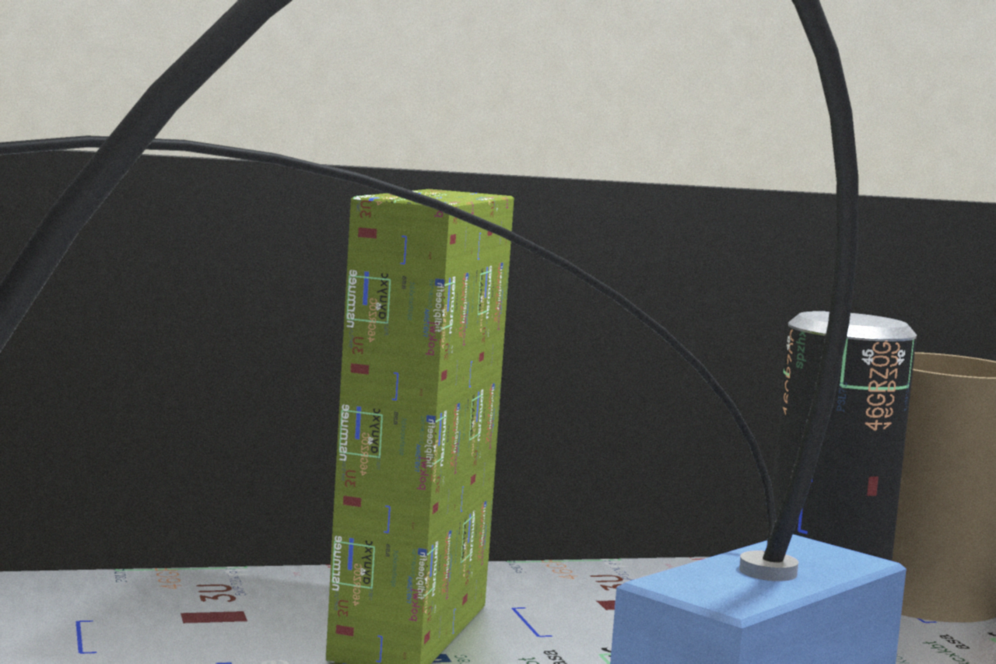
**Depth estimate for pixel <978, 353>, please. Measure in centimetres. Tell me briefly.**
About 120.3 cm from the camera.

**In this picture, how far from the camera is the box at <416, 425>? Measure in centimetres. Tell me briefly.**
Depth: 56.0 cm.

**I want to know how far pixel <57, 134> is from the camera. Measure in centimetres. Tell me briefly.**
Roughly 272.8 cm.

